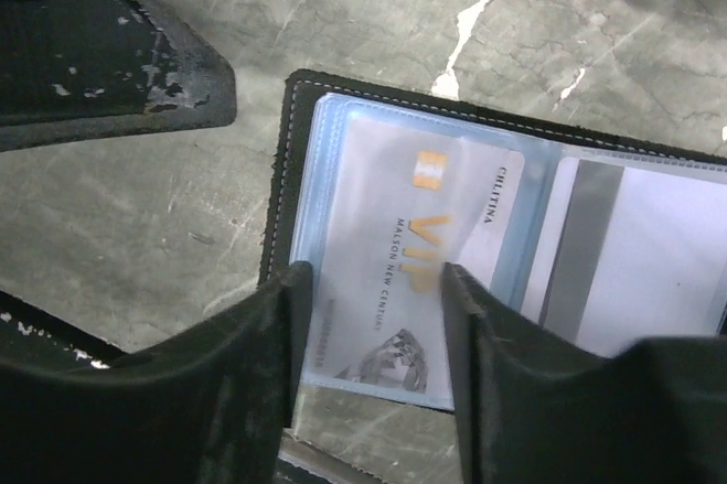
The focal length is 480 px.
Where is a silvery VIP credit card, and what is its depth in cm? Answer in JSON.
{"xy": [427, 183], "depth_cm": 14.7}
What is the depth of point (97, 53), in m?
0.08
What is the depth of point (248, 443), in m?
0.09
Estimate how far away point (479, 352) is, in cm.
8.6
